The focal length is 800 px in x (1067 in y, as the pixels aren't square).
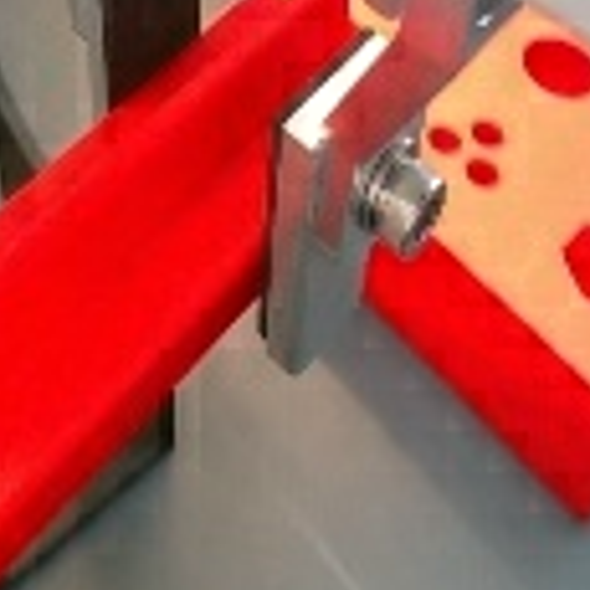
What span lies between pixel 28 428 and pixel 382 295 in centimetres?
26.0

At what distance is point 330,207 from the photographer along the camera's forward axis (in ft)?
0.409

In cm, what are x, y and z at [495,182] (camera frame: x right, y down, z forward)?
(8.2, -3.5, 35.3)

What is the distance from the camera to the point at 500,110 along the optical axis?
376 millimetres

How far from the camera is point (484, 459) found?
340 millimetres

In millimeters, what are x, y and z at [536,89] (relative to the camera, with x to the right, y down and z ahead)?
(107, -69, 387)

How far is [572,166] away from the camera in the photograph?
36.1 cm

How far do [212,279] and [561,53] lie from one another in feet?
1.034

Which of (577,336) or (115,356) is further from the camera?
(577,336)

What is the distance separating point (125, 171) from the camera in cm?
13.1

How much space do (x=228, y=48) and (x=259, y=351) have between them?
0.211m

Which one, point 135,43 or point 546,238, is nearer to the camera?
point 135,43

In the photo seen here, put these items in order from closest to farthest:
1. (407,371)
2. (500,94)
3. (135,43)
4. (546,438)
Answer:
(135,43) → (546,438) → (407,371) → (500,94)

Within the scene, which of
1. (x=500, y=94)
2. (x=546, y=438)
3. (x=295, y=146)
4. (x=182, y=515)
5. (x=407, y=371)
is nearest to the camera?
(x=295, y=146)

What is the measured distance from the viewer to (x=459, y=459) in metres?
0.338

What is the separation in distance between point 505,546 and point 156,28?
23.3 cm

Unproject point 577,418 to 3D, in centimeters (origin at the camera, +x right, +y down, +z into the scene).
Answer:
(10.4, 3.5, 31.2)

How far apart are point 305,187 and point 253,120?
3.4cm

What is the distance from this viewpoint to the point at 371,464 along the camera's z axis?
0.331m

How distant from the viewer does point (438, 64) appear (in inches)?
4.71

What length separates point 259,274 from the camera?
5.61 inches

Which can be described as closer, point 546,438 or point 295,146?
point 295,146

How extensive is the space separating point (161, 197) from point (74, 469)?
0.039 m
